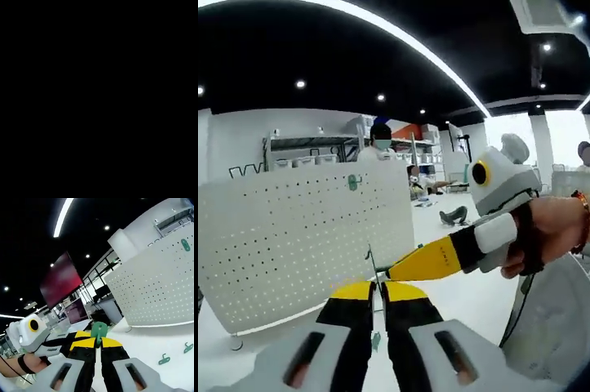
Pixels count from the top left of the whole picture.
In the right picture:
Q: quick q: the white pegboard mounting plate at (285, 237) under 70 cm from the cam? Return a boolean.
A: True
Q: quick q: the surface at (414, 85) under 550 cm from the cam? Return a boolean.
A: True
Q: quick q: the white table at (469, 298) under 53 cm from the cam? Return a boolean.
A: True
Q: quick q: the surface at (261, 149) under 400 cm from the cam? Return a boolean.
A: True
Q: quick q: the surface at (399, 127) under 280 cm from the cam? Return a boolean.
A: False
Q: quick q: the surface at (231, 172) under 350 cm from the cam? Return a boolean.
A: True
